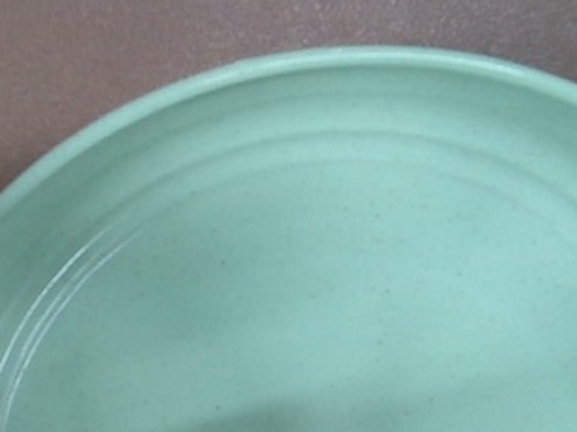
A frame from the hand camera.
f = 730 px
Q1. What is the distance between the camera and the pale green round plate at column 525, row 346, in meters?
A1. About 0.161 meters.

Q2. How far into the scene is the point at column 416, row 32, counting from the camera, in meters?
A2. About 0.155 meters.

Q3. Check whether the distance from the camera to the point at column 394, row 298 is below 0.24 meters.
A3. Yes.

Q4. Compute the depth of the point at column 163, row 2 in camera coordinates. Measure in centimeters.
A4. About 15.0 centimeters.

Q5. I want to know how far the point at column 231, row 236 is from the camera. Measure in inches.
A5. About 6.0 inches.

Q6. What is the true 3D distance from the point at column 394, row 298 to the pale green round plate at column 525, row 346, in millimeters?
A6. About 31 millimeters.

